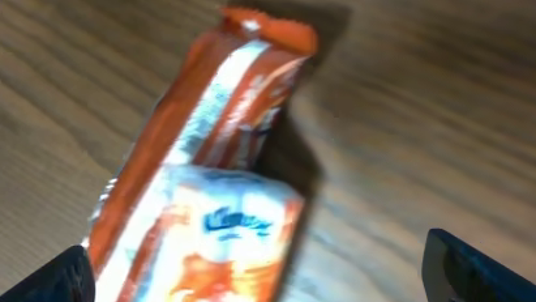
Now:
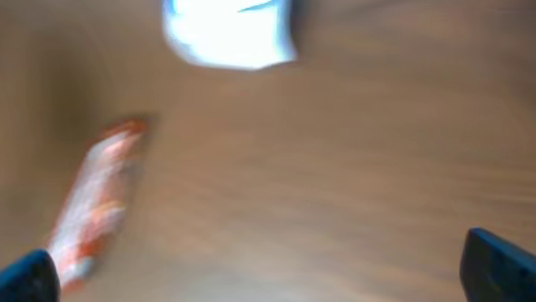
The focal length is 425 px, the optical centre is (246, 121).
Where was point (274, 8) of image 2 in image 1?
out of view
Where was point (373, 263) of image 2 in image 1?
out of view
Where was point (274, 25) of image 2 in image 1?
out of view
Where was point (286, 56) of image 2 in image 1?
out of view
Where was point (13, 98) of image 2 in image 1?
out of view
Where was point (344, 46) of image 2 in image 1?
out of view
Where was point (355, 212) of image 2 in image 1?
out of view
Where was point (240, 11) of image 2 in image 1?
out of view
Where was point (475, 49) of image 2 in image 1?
out of view
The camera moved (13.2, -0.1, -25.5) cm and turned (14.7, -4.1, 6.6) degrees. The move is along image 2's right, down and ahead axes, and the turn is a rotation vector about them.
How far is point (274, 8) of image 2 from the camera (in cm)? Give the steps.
In image 1: out of view, so can't triangulate
Depth by eye ≈ 34.1 cm
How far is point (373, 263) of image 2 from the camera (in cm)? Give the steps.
In image 1: out of view, so can't triangulate
Depth by eye ≈ 33.0 cm
